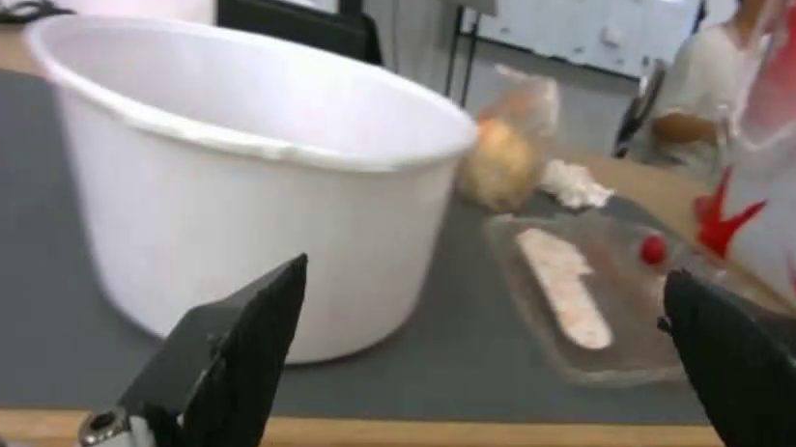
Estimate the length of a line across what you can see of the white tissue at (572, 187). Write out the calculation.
Physical size ≈ 4.9 cm
Endpoints: (560, 203), (587, 170)
Size in pixels = √((587 - 560)² + (203 - 170)²) = 43 px
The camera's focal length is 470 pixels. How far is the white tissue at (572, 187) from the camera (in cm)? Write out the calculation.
Depth = focal length · physical size / size in pixels = 470 · 4.9 / 43 = 53.6 cm
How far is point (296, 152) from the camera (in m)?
0.186
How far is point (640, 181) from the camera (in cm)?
79.6
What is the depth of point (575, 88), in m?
3.252
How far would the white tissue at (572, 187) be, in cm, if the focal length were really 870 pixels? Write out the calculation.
Depth = focal length · physical size / size in pixels = 870 · 4.9 / 43 = 99.1 cm
